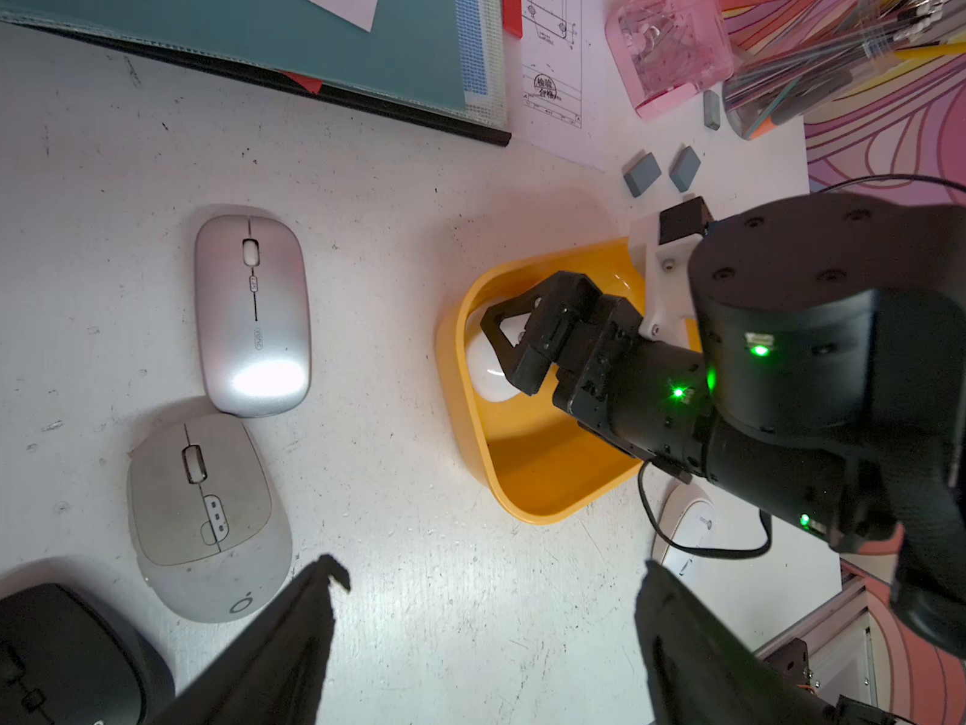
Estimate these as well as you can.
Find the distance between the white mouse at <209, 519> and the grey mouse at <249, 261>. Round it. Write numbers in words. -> thirteen centimetres
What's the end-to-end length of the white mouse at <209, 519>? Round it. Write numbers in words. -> ten centimetres
